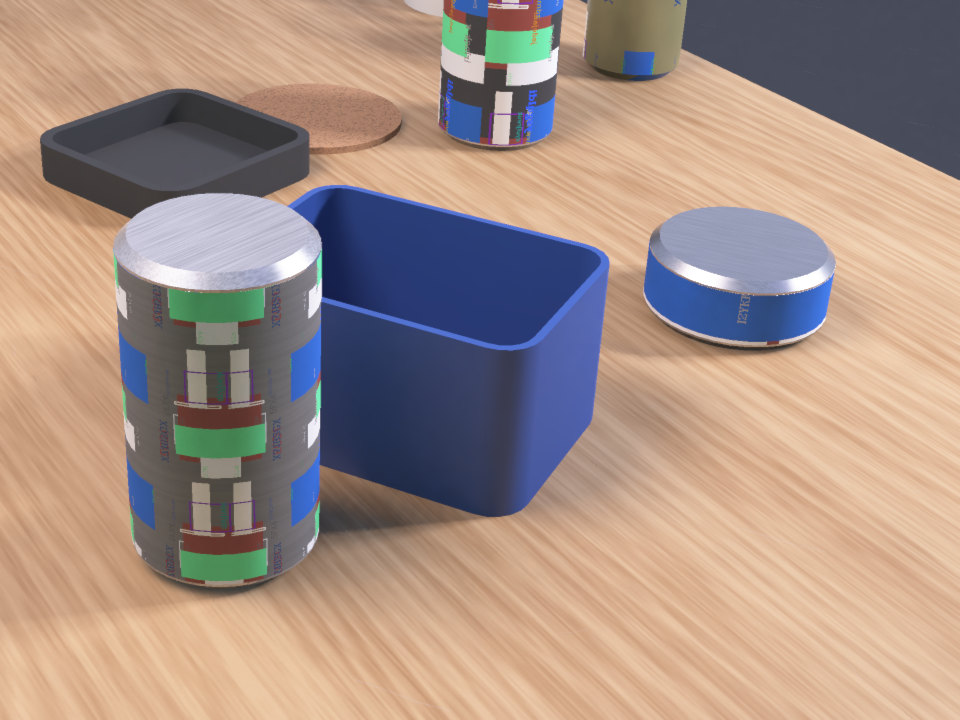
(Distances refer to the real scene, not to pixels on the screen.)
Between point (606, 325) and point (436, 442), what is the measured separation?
6.49 inches

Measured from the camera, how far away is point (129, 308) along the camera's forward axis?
19.63 inches

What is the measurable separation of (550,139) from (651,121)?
0.235 ft

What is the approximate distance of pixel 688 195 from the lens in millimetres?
855

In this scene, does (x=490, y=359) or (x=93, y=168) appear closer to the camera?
(x=490, y=359)

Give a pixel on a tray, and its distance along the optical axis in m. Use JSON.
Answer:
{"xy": [173, 151], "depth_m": 0.858}

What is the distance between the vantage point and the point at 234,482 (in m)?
0.519

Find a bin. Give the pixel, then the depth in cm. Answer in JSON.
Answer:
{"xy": [441, 383], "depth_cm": 57.1}

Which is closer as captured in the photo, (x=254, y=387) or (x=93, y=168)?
(x=254, y=387)

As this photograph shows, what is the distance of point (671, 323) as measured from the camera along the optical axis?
0.717m

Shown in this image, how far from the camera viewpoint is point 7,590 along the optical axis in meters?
0.538

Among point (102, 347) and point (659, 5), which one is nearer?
point (102, 347)

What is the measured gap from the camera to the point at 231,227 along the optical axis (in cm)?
51.2

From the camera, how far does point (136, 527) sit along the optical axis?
54.6cm

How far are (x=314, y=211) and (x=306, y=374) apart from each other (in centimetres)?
15.8

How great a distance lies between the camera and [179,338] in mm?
492

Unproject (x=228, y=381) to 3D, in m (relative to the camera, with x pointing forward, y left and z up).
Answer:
(0.499, 0.079, -0.007)

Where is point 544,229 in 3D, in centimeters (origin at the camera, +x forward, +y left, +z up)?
(80.8, -3.3, 6.6)

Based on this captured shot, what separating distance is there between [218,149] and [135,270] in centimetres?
38.6
